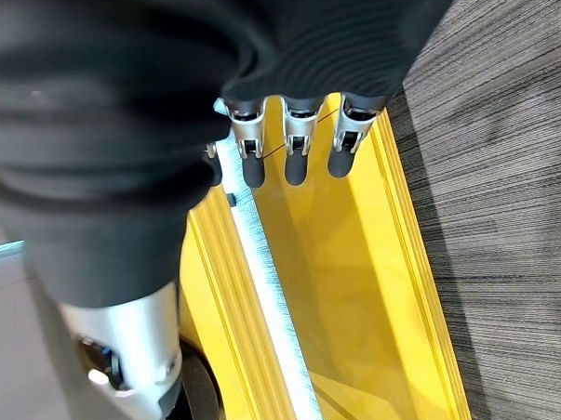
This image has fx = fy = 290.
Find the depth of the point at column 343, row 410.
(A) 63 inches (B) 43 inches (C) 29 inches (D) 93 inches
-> (C) 29 inches
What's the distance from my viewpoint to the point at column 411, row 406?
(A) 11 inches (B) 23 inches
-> (B) 23 inches
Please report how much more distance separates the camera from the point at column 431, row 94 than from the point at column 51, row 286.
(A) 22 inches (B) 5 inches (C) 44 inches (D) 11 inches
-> (A) 22 inches
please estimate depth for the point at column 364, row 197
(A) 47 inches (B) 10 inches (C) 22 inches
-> (C) 22 inches
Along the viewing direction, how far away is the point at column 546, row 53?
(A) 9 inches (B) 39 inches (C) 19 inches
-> (C) 19 inches
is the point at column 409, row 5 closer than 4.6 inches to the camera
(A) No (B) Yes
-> (B) Yes
